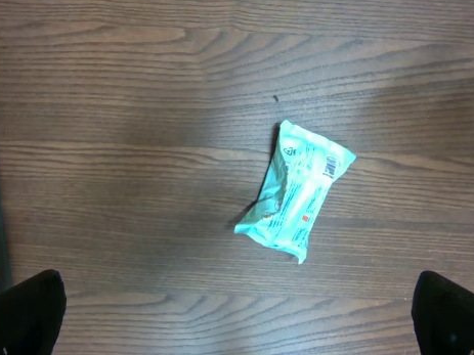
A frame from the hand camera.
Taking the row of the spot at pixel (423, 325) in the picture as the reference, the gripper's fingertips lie above it.
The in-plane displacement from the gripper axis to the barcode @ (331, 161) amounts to 9.6 centimetres to the right and 6.3 centimetres down.
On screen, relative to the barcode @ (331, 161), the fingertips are lower.
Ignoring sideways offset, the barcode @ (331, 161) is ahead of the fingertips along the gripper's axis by 23.0 centimetres.
